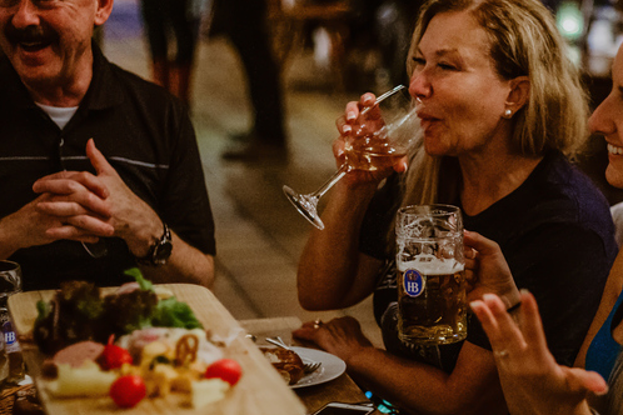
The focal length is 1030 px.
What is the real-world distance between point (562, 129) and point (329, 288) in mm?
640

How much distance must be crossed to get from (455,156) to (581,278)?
1.35 feet

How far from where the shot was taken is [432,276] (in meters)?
1.64

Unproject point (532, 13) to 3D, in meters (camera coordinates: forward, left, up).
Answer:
(2.12, -0.46, 0.41)

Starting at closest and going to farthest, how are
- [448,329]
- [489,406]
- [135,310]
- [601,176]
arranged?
[135,310]
[448,329]
[489,406]
[601,176]

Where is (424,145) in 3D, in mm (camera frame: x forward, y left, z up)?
(2182, -241, 132)

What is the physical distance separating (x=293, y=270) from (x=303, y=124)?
280 cm

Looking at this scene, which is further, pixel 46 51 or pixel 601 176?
pixel 601 176

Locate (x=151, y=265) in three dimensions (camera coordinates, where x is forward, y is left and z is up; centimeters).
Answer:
(212, 32, -12)

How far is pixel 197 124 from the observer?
7060 millimetres

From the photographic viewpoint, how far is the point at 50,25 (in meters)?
2.26

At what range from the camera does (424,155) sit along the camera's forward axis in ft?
7.47

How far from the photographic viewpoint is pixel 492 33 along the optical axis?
2079 millimetres

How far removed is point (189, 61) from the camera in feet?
21.5

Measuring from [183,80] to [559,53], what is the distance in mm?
4651

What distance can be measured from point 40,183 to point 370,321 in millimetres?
2402

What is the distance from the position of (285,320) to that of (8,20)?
89 centimetres

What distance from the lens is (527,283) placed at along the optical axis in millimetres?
1996

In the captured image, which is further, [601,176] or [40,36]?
[601,176]

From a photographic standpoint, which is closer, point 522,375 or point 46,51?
point 522,375

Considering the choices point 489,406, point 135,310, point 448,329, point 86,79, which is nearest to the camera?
point 135,310

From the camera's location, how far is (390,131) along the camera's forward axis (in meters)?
2.02

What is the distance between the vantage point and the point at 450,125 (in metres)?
2.09
